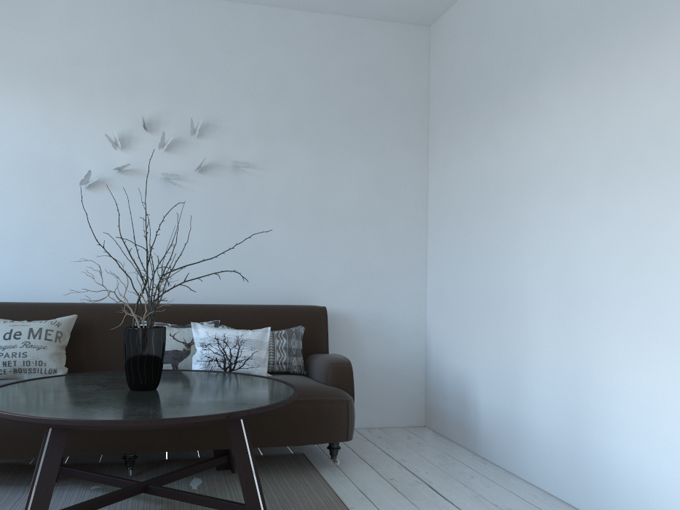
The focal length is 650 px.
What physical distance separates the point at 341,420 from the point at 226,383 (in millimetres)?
693

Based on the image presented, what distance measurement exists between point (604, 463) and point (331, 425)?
4.26 ft

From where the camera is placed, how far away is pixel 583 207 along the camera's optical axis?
2.88 m

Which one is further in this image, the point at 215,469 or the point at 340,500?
the point at 215,469

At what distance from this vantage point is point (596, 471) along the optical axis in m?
2.73

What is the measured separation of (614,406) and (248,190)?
255 cm

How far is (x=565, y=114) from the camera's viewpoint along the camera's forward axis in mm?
3033

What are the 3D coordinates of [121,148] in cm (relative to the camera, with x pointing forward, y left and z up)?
(401, 136, 67)

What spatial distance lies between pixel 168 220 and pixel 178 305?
0.57 m

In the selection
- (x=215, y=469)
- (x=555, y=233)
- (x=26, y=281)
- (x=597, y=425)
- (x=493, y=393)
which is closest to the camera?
(x=597, y=425)

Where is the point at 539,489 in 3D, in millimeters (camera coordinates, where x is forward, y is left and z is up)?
(3109, -962, -1129)

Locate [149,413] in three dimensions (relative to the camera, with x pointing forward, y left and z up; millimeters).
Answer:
(2258, 672, -560)

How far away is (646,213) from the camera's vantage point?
2.51 meters

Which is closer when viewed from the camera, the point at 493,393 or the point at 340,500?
the point at 340,500

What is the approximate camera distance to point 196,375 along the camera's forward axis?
3.24 m

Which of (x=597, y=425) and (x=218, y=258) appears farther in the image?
(x=218, y=258)

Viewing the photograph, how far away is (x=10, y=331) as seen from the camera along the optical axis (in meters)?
3.40

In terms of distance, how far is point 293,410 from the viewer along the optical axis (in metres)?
3.24

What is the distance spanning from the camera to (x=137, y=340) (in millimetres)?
2689

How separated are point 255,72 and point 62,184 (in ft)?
4.65

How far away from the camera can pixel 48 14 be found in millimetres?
3925

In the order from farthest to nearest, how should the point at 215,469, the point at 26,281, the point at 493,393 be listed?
the point at 26,281, the point at 493,393, the point at 215,469

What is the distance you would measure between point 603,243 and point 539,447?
1.08m
